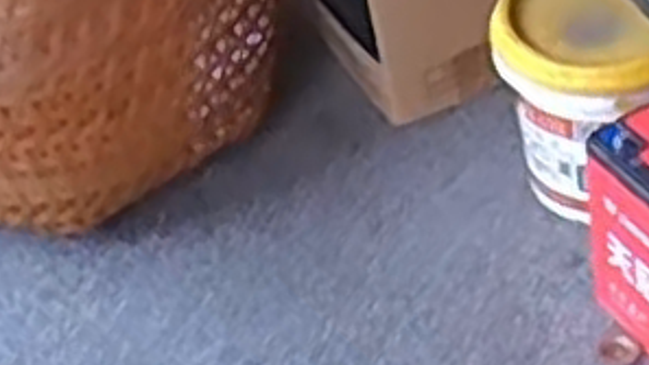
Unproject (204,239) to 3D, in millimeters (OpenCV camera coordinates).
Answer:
(-102, 49, 1125)

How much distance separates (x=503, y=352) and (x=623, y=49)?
0.24m

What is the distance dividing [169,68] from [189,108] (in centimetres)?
4.4

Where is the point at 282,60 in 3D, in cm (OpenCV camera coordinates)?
(-3.7, -11.1, 120.3)

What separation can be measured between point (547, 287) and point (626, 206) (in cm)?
13.2

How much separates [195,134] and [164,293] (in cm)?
13.7

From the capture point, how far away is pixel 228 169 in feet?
3.88

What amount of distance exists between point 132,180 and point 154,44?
123 mm

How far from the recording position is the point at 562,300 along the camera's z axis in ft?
3.19

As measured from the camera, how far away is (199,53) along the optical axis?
1.07 m

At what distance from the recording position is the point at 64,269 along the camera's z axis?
3.698 feet

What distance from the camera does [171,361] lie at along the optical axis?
3.370 ft

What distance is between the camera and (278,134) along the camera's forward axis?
1195mm

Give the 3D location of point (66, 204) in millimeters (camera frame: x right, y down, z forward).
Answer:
(-208, 19, 1085)

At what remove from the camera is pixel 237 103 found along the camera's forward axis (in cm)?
113.5

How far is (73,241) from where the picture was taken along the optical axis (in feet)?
3.77

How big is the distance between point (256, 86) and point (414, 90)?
140 millimetres

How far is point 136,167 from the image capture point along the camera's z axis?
3.572 ft
